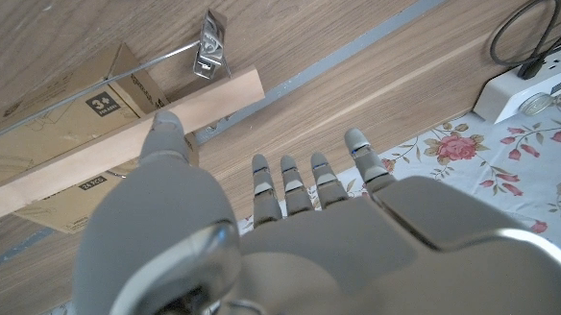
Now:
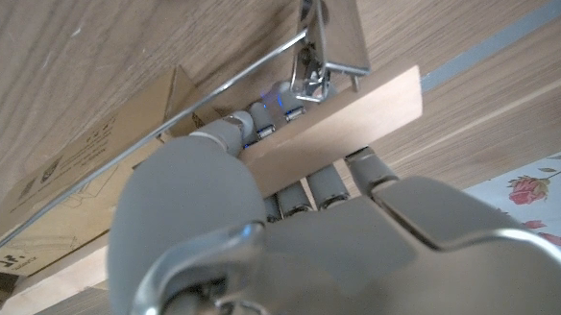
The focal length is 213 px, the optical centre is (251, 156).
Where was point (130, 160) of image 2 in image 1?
[84, 96]
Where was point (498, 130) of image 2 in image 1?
[356, 121]
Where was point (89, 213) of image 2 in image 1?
[48, 138]
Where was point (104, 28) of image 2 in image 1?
[69, 9]
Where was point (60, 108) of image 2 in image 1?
[24, 62]
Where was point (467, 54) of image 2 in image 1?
[320, 63]
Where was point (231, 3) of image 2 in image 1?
[160, 7]
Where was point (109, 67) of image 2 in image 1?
[70, 36]
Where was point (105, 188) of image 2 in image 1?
[63, 116]
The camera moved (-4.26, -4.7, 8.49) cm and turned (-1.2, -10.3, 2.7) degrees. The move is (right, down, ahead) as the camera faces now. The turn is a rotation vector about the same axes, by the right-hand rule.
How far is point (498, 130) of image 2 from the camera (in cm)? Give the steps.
In image 1: (356, 121)
Lens distortion: small
Without the rotation = (356, 121) rotated by (1.2, 10.3, -2.7) degrees = (407, 106)
Shift in x = 407 - 498 = -91 px
Pixels from centre = 407 - 251 = 156 px
Depth = (focal length · move right - pixels from centre · move ahead) / shift = (213 · (-4.26) - 156 · 8.49) / (-91) = (-907.38 - 1324.44) / (-91) = -2231.82 / (-91) = 24.5 cm
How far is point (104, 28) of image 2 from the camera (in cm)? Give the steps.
In image 1: (69, 9)
Lens distortion: small, but non-square pixels can throw off triangulation
Depth ≈ 12.7 cm
